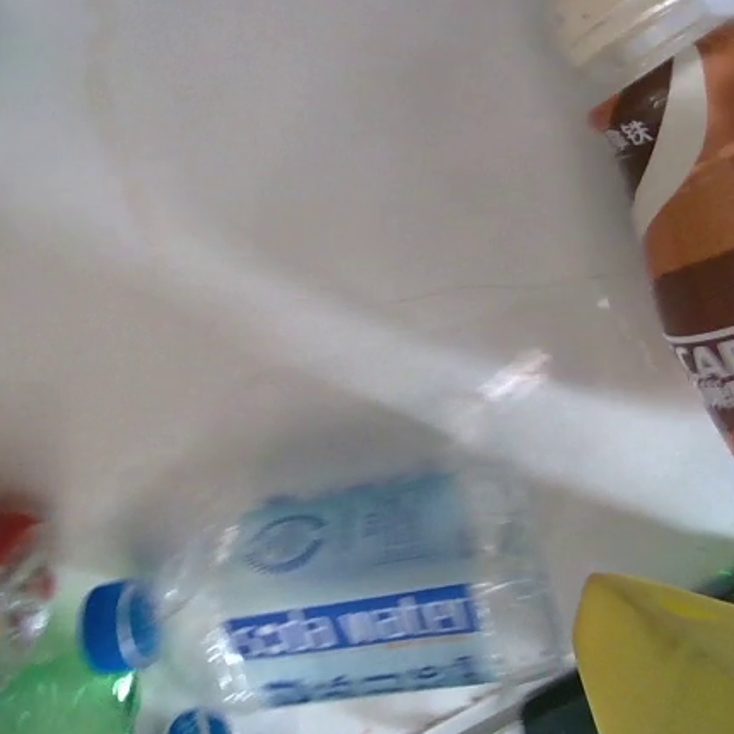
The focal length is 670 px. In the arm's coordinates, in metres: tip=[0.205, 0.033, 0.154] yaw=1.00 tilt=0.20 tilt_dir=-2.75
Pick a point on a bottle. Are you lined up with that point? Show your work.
Bottle: pixel (400, 581)
Where the gripper would land: (352, 325)
Gap right in the picture ≈ 0.019 m
Gap up in the picture ≈ -0.060 m
Picture right, in the arm's axes = (cos(yaw), sin(yaw)) = (cos(1.00), sin(1.00)) = (0.540, 0.841)
Picture up, in the arm's axes = (-sin(yaw), cos(yaw)) = (-0.841, 0.540)
Move = gap right × picture right + gap up × picture up = 0.019 × (0.540, 0.841) + (-0.060) × (-0.841, 0.540) = (0.061, -0.016) m
Goal = tip + move = (0.205, 0.033) + (0.061, -0.016) = (0.266, 0.017) m
Length of the move = √(0.061² + (-0.016)²) = 0.063 m
Lined up (within 0.02 m)? 0.063 ≥ 0.02, so no
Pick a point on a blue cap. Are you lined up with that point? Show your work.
Blue cap: pixel (118, 623)
Where the gripper would land: (352, 325)
Gap right in the picture ≈ -0.074 m
Gap up in the picture ≈ -0.101 m
Picture right, in the arm's axes = (cos(yaw), sin(yaw)) = (cos(1.00), sin(1.00)) = (0.540, 0.841)
Picture up, in the arm's axes = (-sin(yaw), cos(yaw)) = (-0.841, 0.540)
Move = gap right × picture right + gap up × picture up = -0.074 × (0.540, 0.841) + (-0.101) × (-0.841, 0.540) = (0.045, -0.117) m
Goal = tip + move = (0.205, 0.033) + (0.045, -0.117) = (0.250, -0.084) m
Length of the move = √(0.045² + (-0.117)²) = 0.125 m
Lined up (within 0.02 m)? 0.125 ≥ 0.02, so no
